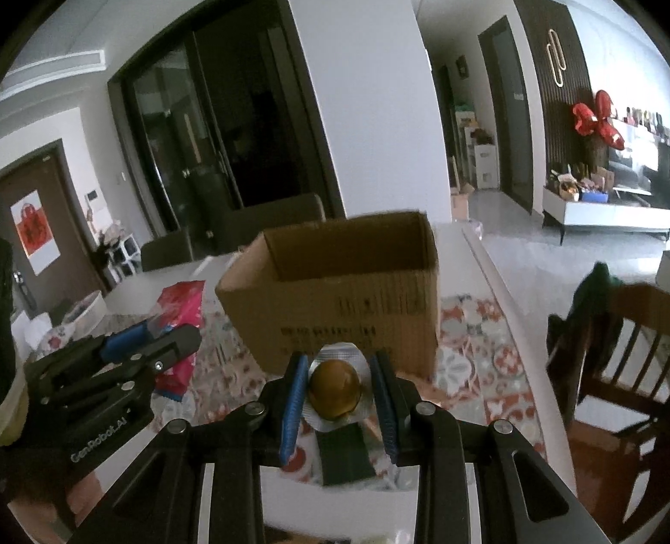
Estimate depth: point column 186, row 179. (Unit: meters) Roughly 1.620 meters.
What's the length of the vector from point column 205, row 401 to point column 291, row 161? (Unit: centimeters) Roughly 148.5 centimeters.
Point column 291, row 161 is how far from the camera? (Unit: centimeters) Roughly 151.9 centimeters.
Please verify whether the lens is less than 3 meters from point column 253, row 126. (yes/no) Yes.
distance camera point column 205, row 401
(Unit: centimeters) Roughly 31.5 centimeters.
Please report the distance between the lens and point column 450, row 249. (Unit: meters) Roughly 0.508 meters.
